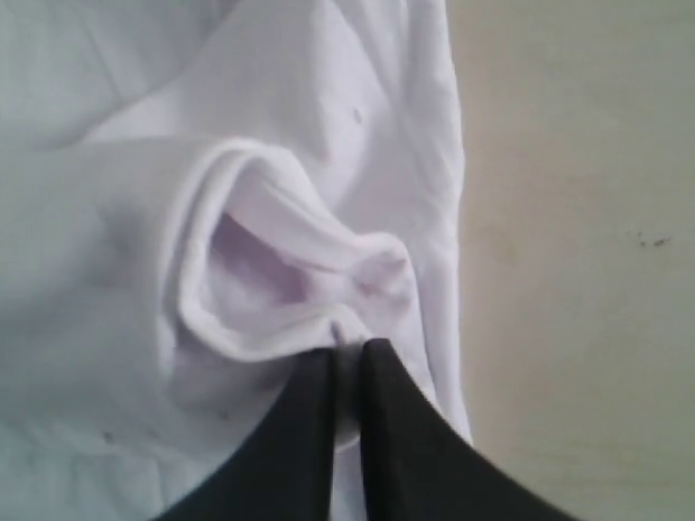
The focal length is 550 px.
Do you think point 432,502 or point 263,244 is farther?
point 263,244

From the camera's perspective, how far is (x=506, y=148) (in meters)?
0.165

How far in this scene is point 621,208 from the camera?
0.520 feet

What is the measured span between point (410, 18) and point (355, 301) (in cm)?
8.4

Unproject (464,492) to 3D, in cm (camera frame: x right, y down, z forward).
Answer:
(1.4, 2.7, 6.7)

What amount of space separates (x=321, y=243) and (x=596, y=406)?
3.70 inches

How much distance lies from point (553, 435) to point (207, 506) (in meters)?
0.132

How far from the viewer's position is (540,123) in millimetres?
162

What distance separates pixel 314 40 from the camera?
15.9cm

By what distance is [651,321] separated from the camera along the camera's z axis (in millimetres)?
159

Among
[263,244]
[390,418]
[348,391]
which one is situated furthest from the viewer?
[263,244]

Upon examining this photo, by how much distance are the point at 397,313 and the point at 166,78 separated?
0.360 feet

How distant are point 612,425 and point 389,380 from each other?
0.100 metres

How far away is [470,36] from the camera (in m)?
0.164

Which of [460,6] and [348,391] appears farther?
[460,6]

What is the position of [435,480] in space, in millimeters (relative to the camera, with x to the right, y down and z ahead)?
(11, 27, 70)

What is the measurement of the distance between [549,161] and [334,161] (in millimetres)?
63

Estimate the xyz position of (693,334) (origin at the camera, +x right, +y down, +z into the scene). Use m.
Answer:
(0.097, 0.021, 0.157)

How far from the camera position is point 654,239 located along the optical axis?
15.7 cm

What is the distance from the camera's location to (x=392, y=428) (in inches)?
3.27

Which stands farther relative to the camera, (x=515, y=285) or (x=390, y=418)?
(x=515, y=285)

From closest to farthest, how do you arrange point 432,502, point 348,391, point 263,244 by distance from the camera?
point 432,502 < point 348,391 < point 263,244

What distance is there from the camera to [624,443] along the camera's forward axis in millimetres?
164
